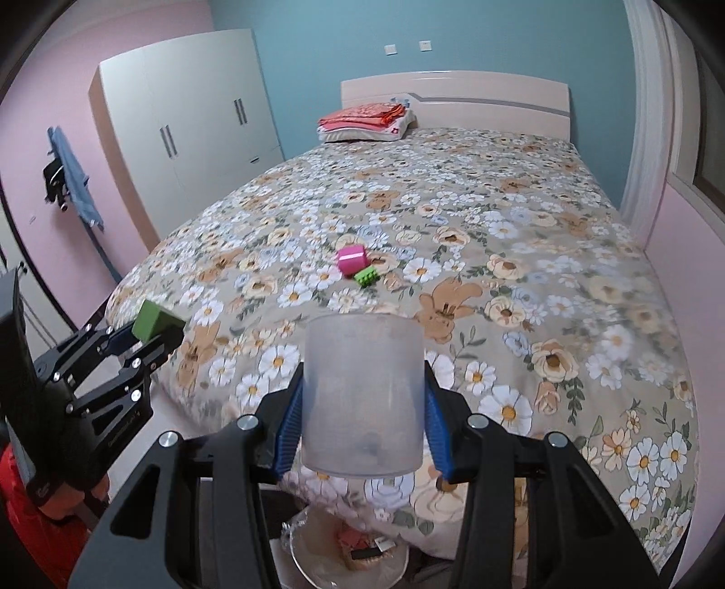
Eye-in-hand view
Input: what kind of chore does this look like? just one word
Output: tidying
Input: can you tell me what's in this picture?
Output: a gripper holds a frosted plastic container in front of a bed with a flowery cover and a couple of small colorful items on it, while another gripper on the left holds a green block.
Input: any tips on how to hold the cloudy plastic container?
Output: grip it gently by opposite sides so the thin-looking plastic doesn't get squashed.
Input: Depth reading at the flowered bedspread at <521, 272>, in cm? A rough figure will do. Answer in a sentence.
Output: It's 50 centimetres away.
